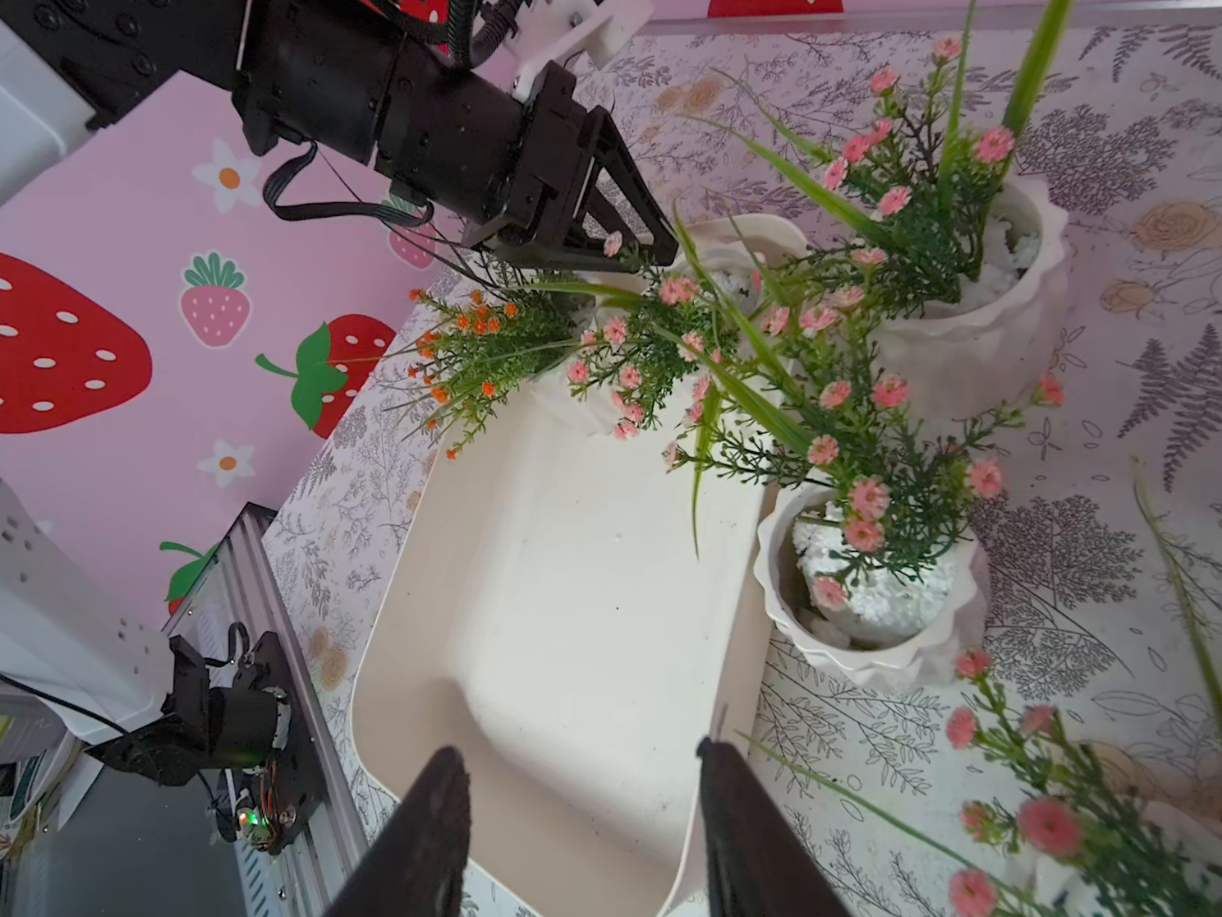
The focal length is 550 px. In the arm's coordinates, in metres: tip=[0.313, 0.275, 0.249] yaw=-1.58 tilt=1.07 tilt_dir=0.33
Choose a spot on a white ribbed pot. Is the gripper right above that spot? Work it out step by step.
White ribbed pot: pixel (920, 660)
Going straight down, the gripper lands at: (836, 798)
Gap right in the picture ≈ 0.052 m
Gap up in the picture ≈ 0.044 m
Picture right, in the arm's axes = (cos(yaw), sin(yaw)) = (cos(-1.58), sin(-1.58)) = (-0.009, -1.000)
Picture up, in the arm's axes = (-sin(yaw), cos(yaw)) = (1.000, -0.009)
Move = gap right · picture right + gap up · picture up = 0.052 · (-0.009, -1.000) + 0.044 · (1.000, -0.009) = (0.044, -0.052) m
Target = tip + move = (0.313, 0.275) + (0.044, -0.052) = (0.357, 0.223) m
Distance to move = √(0.044² + (-0.052)²) = 0.068 m
Lined up (within 0.02 m)? 0.068 ≥ 0.02, so no
